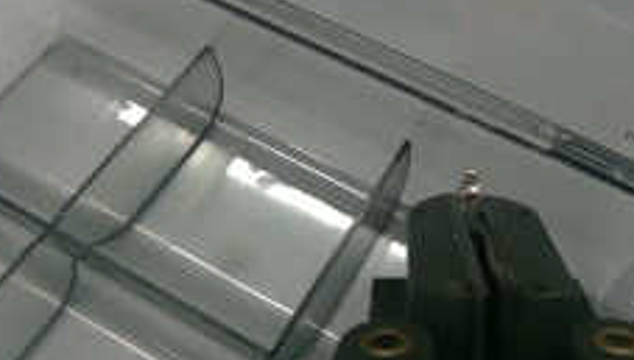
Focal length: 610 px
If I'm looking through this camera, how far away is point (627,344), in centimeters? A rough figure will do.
7 centimeters
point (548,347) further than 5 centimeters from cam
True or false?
true
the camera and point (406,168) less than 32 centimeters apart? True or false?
true
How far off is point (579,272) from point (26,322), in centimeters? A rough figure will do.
13 centimeters
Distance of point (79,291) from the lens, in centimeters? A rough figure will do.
16 centimeters
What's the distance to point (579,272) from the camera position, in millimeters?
147 millimeters
